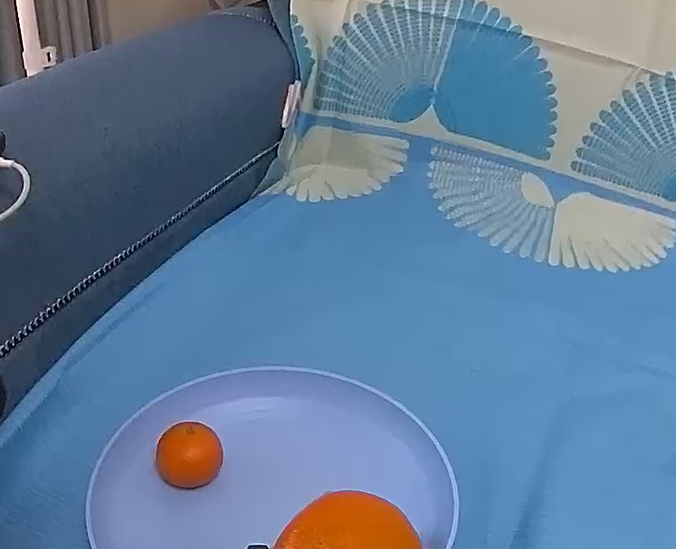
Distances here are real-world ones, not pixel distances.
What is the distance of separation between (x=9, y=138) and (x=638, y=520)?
48.7 centimetres

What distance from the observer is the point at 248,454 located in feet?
1.26

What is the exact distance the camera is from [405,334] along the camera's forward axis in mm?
503

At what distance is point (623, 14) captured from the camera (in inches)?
24.23

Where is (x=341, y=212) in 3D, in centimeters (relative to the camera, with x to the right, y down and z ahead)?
(0.3, -6.1, 66.8)

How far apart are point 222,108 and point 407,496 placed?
0.42 m

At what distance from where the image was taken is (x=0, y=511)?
0.34 m

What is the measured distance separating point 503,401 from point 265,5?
1.995 feet

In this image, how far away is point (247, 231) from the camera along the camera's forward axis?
2.047ft

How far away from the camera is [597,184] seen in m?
0.69

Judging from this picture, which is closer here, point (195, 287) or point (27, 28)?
point (195, 287)

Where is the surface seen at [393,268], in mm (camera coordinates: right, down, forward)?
(47, -6, 583)

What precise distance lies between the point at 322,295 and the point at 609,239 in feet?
0.98

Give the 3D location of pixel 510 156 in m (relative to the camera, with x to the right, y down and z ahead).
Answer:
(0.184, -0.132, 0.712)

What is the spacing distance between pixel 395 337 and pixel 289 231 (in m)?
0.18

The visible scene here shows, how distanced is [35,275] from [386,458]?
26.2cm

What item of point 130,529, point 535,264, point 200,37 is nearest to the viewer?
point 130,529

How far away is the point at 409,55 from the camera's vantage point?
2.320 ft

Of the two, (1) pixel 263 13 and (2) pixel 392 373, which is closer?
(2) pixel 392 373

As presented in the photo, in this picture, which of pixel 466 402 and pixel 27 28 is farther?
pixel 27 28

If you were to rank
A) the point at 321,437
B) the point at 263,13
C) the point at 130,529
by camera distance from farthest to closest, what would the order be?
the point at 263,13, the point at 321,437, the point at 130,529

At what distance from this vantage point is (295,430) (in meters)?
0.40

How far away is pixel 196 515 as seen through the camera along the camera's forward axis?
344 mm
